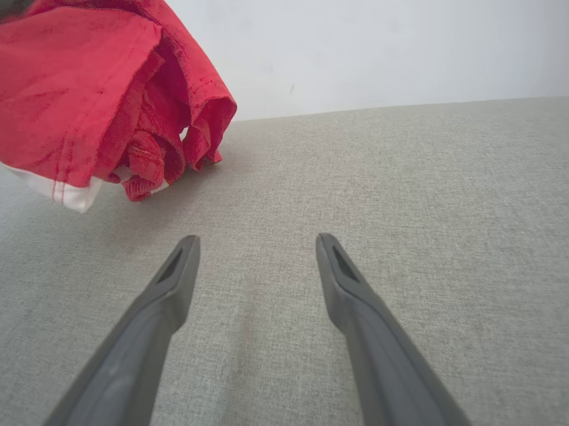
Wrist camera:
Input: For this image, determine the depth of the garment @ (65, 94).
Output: approx. 6.4 inches
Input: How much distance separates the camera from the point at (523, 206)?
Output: approx. 7.6 inches
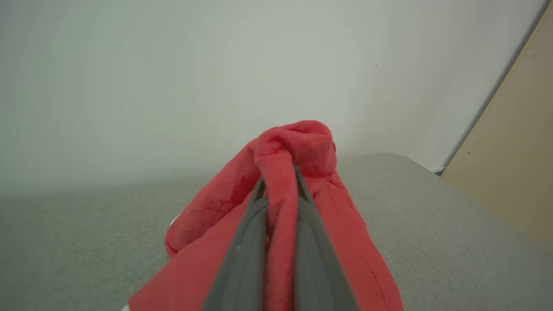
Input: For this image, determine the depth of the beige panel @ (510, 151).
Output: approx. 29.9 inches
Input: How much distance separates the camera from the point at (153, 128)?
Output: approx. 15.7 inches
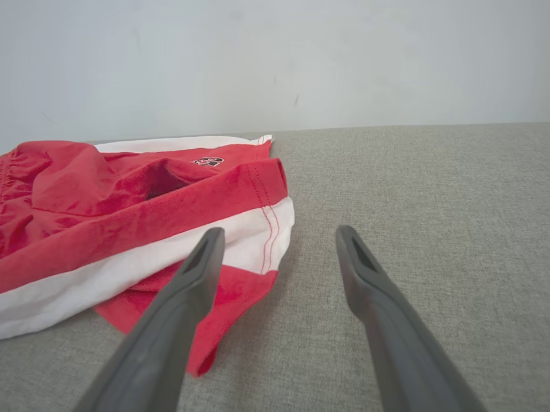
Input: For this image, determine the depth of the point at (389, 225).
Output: approx. 7.3 inches
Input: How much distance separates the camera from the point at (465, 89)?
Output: approx. 16.8 inches
